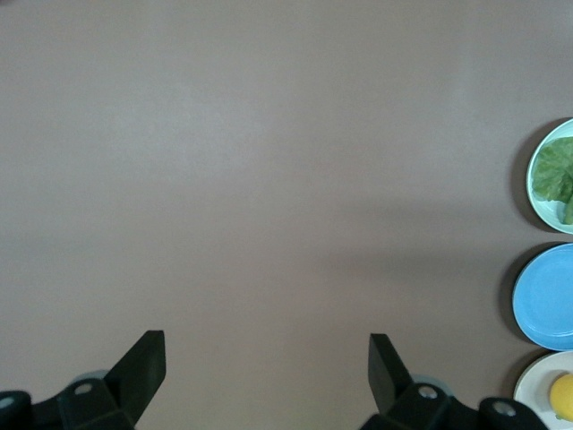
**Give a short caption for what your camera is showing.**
Gripper over a table with dishes at right

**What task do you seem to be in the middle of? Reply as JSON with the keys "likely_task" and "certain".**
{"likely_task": "moving food items between dishes", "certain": false}

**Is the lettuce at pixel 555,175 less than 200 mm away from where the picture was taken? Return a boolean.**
False

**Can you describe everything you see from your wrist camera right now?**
I'm looking down at a mostly bare, greyish-beige surface, with my two black gripper fingers at the bottom of the view. Along the right edge are three round dishes, partly cut off: a pale one holding a green leaf, a plain blue one, and a white one with something yellow on it.

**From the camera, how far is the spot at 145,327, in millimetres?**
652 mm

